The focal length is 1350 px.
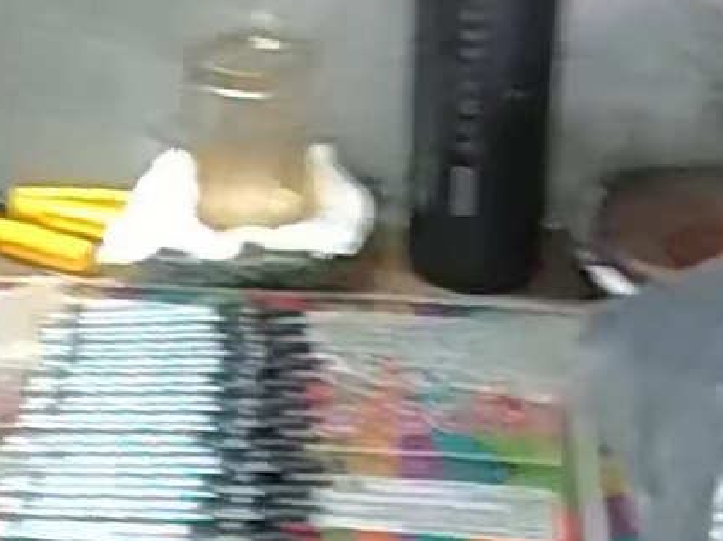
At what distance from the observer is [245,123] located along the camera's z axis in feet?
2.05

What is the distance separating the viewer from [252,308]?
59.2 cm

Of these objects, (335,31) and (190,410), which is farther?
(335,31)

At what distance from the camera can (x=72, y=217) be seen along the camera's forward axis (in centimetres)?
66.2

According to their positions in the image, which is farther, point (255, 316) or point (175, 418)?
point (255, 316)

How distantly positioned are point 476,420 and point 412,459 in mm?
39

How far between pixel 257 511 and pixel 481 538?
0.08 meters

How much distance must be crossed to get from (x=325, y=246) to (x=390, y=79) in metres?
0.09

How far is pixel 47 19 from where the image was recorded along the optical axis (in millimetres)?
658

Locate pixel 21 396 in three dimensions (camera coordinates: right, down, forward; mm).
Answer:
(-136, 51, 529)

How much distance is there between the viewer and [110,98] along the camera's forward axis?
66.9cm

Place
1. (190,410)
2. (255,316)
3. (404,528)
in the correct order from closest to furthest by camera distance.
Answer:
(404,528), (190,410), (255,316)

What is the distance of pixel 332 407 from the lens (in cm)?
53.7

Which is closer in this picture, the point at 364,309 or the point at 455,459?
the point at 455,459

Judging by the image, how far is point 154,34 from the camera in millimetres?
656

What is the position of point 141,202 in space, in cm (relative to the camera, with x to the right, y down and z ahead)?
(-10.7, -3.3, 64.7)

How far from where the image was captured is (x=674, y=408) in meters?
0.41

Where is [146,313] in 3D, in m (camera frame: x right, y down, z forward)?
(-0.095, 0.019, 0.591)

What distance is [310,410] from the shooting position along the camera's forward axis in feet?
1.75

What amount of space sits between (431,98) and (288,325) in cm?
11.9

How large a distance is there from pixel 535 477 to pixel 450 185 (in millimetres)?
148

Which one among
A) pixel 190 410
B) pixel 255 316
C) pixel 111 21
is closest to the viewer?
pixel 190 410

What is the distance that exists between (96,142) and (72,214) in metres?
0.04
